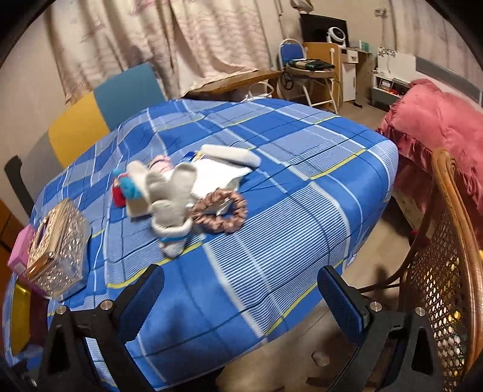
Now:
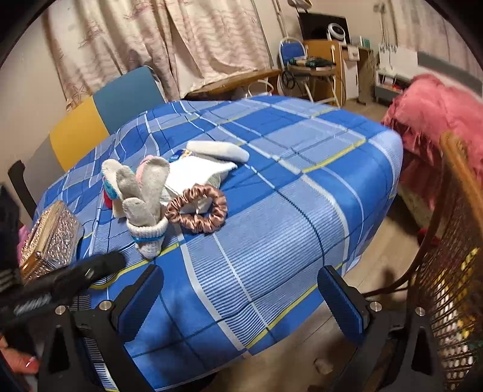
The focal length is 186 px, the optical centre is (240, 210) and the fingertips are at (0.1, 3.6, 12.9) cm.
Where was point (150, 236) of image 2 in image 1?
[177, 236]
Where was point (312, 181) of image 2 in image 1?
[319, 187]
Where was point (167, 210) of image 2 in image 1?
[193, 212]
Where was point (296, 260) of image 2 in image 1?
[308, 256]
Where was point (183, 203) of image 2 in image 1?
[207, 205]
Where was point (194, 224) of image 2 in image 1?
[217, 224]
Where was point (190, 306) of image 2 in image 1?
[217, 299]
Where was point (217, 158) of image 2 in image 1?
[231, 162]
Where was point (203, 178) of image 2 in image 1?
[223, 182]
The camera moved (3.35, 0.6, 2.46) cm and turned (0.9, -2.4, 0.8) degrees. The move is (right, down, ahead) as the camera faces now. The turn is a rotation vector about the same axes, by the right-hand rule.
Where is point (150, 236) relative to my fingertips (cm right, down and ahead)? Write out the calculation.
In image 1: (177, 236)
Lens distortion: too large to triangulate
Depth ≈ 18.7 cm
Right of the camera ≈ -9.9 cm
Down from the camera ≈ 2.8 cm
From the fingertips = (right, down, depth) − fingertips = (-9.9, 2.8, 18.7) − (0.1, 3.6, 12.9) = (-10.0, -0.8, 5.8) cm
Between the fingers? no
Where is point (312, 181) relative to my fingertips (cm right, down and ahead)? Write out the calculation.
In image 1: (319, 187)
Lens distortion: too large to triangulate
Depth ≈ 22.8 cm
Right of the camera ≈ 9.4 cm
Down from the camera ≈ -3.8 cm
From the fingertips = (right, down, depth) − fingertips = (9.4, -3.8, 22.8) − (0.1, 3.6, 12.9) = (9.3, -7.4, 9.9) cm
Between the fingers? no
